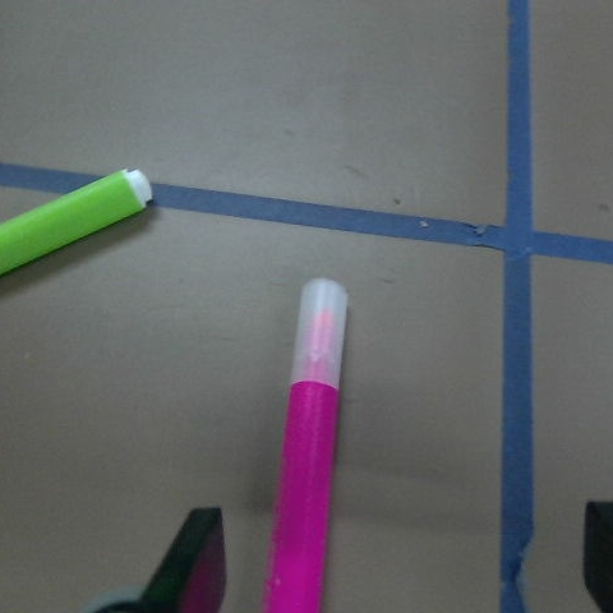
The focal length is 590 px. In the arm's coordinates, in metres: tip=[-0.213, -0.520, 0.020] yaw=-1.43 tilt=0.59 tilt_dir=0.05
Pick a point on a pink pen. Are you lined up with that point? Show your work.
Pink pen: at (307, 465)
Spot straight below the gripper: (392, 529)
Error right in the picture ≈ -0.026 m
Error up in the picture ≈ 0.017 m
Picture right, in the arm's axes = (cos(yaw), sin(yaw)) = (cos(-1.43), sin(-1.43)) = (0.140, -0.990)
Picture up, in the arm's axes = (-sin(yaw), cos(yaw)) = (0.990, 0.140)
Move = error right × picture right + error up × picture up = -0.026 × (0.140, -0.990) + 0.017 × (0.990, 0.140) = (0.013, 0.028) m
Target = tip + move = (-0.213, -0.520) + (0.013, 0.028) = (-0.200, -0.492) m
Distance to move = √(0.013² + 0.028²) = 0.031 m
Lined up (within 0.02 m)? 0.031 ≥ 0.02, so no
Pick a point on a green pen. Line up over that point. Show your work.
Green pen: at (116, 197)
Spot straight below the gripper: (392, 529)
Error right in the picture ≈ -0.094 m
Error up in the picture ≈ 0.109 m
Picture right, in the arm's axes = (cos(yaw), sin(yaw)) = (cos(-1.43), sin(-1.43)) = (0.140, -0.990)
Picture up, in the arm's axes = (-sin(yaw), cos(yaw)) = (0.990, 0.140)
Move = error right × picture right + error up × picture up = -0.094 × (0.140, -0.990) + 0.109 × (0.990, 0.140) = (0.095, 0.108) m
Target = tip + move = (-0.213, -0.520) + (0.095, 0.108) = (-0.118, -0.412) m
Distance to move = √(0.095² + 0.108²) = 0.144 m
Lined up before moving (within 0.02 m)? 0.144 ≥ 0.02, so no
